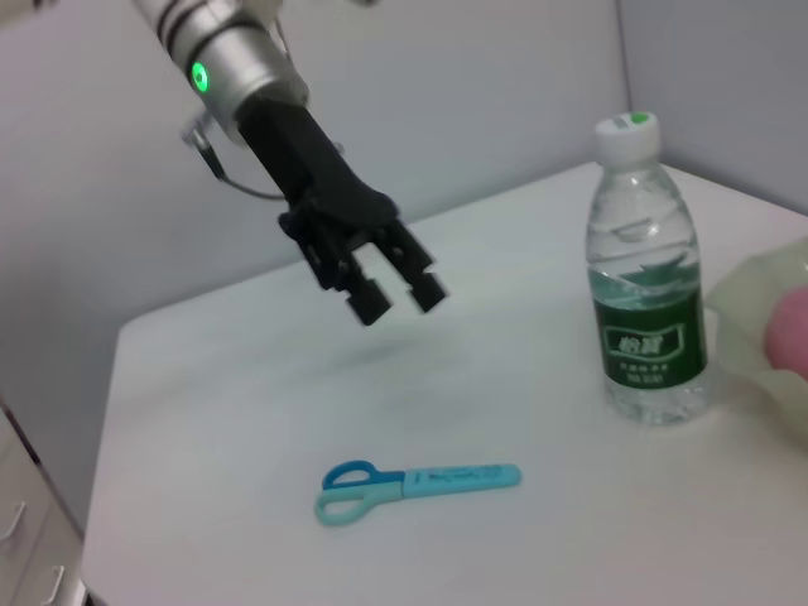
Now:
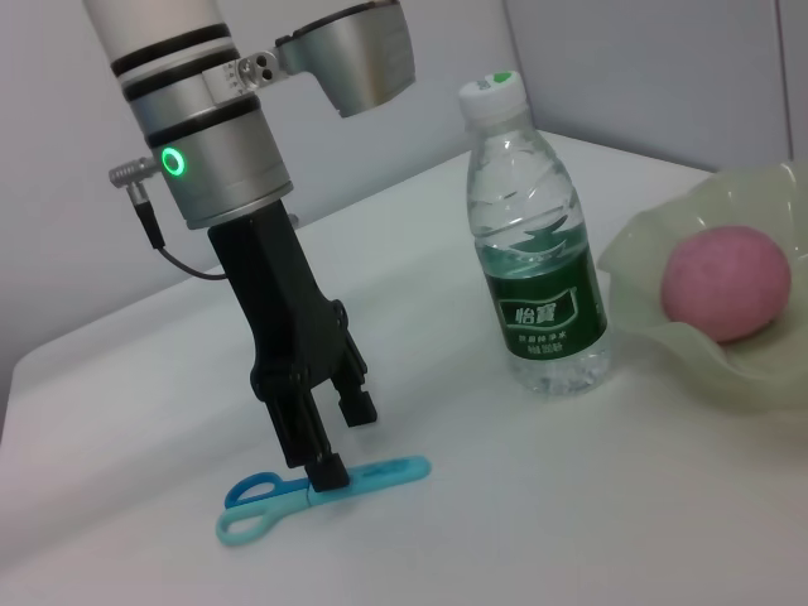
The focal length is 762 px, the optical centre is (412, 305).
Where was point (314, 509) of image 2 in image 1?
[409, 501]
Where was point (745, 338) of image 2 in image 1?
out of view
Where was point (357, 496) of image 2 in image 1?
[451, 494]
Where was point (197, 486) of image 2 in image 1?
[296, 465]
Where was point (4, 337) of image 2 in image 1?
[114, 302]
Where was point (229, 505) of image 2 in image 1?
[326, 487]
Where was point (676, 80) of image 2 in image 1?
[792, 125]
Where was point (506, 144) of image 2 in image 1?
[635, 181]
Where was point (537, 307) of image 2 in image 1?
[642, 338]
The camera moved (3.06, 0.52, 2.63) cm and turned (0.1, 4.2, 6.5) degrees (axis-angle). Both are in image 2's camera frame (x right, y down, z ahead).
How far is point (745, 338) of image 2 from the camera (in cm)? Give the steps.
Match in image 1: out of view, so can't triangulate
Estimated depth ~ 42.1 cm
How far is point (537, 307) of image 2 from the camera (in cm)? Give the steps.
Match in image 1: (642, 338)
Lens distortion: small
With the camera's turn undone = (642, 338) rotated by (-0.1, -4.2, -6.5) degrees = (585, 316)
Parallax in x = 585 - 537 = 48 px
Pixels from centre = 585 - 412 = 173 px
Depth = (focal length * move right - pixels from centre * move ahead) / parallax = (762 * 3.06 - 173 * 2.63) / 48 = (2331.72 - 454.99) / 48 = 1876.73 / 48 = 39.1 cm
